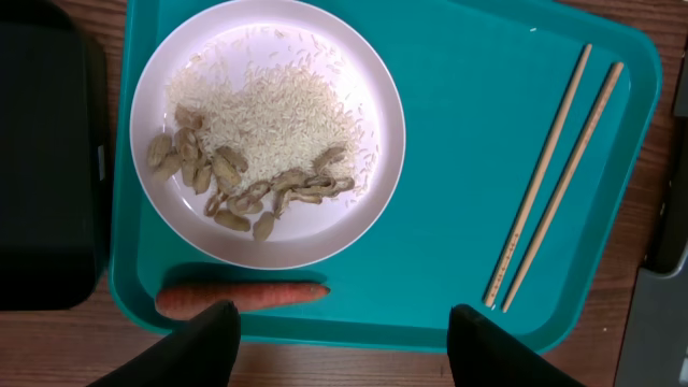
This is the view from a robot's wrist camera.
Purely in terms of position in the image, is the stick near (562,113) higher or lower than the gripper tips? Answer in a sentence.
The stick near (562,113) is higher in the image.

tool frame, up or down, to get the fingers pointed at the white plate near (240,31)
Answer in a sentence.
To aim directly at the white plate near (240,31), the end effector must shift, in its own frame, up.

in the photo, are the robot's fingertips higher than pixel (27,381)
Yes.

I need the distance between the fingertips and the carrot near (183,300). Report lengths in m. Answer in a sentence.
The gap between the jaw tips and the carrot near (183,300) is about 0.202 metres.

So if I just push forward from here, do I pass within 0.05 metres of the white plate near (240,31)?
no

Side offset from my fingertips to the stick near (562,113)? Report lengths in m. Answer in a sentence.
Lining my fingers up with the stick near (562,113) takes a sideways move of 0.185 metres right.

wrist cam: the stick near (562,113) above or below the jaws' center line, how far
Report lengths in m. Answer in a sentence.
The up/down offset of the stick near (562,113) from the tool axis, in the end effector's frame, is 0.004 metres up.

